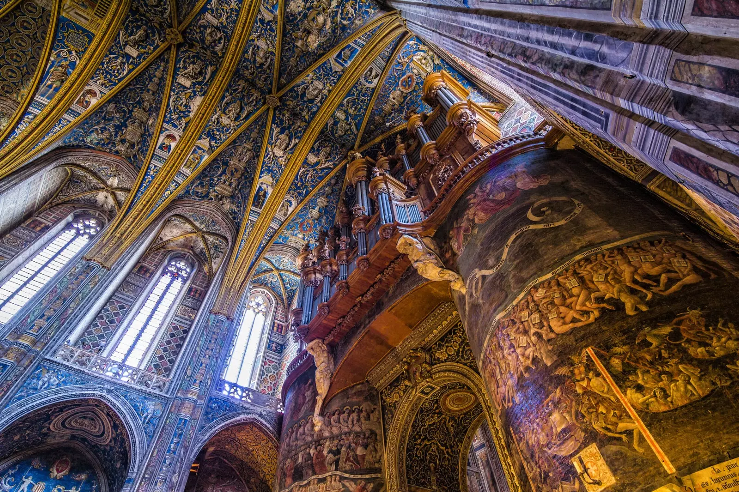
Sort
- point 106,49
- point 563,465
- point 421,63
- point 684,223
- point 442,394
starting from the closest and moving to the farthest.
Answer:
point 563,465
point 684,223
point 442,394
point 106,49
point 421,63

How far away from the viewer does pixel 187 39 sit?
34.1 ft

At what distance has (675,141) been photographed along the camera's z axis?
1831mm

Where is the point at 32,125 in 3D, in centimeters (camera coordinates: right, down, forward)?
(-789, -282, 883)

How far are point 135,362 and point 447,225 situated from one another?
7813 millimetres

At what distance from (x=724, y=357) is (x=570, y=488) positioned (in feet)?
4.47

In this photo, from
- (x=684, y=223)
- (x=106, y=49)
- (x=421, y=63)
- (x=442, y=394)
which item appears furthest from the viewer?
(x=421, y=63)

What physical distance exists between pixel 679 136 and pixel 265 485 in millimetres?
10333

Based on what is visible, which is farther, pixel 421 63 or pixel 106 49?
pixel 421 63

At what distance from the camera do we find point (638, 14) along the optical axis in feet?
5.84

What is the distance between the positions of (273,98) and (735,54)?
37.4 feet

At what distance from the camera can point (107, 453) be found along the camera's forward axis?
7617 millimetres

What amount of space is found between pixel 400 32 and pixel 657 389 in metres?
10.7

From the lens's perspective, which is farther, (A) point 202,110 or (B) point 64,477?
(A) point 202,110

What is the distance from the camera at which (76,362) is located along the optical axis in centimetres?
755

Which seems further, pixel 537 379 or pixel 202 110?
pixel 202 110

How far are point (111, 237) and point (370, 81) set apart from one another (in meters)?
8.33

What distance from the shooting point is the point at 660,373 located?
103 inches

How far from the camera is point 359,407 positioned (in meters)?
6.88

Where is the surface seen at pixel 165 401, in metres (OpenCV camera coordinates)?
(-4.21, 3.22, 7.78)

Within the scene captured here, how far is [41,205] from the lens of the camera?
1034 centimetres

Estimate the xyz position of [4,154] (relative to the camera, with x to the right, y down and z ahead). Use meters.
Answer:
(-7.98, -2.01, 8.25)

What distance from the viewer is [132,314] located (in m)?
9.67
